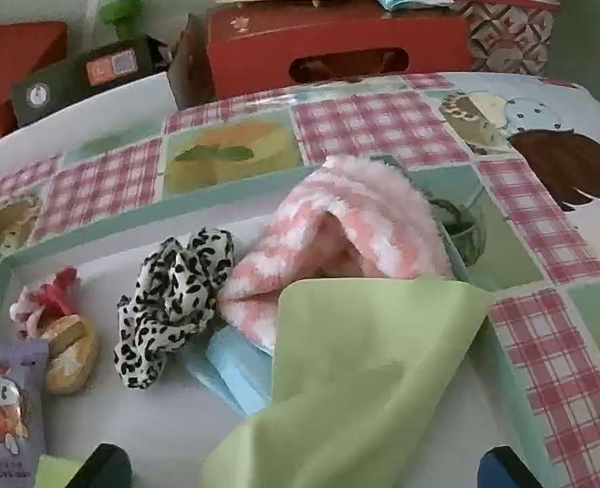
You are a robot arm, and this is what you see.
* **depth reading for the surface at (x=39, y=268):** 264 millimetres
* **the surface at (x=500, y=317) distance from lens:** 207 millimetres
* **distance camera to the surface at (x=77, y=461):** 150 millimetres
* **the surface at (x=26, y=480) distance to camera:** 153 millimetres
* **depth to the surface at (x=70, y=257):** 266 millimetres
* **the surface at (x=324, y=147) depth:** 329 millimetres
* **the surface at (x=324, y=147)–the surface at (x=39, y=268) distance:** 234 millimetres
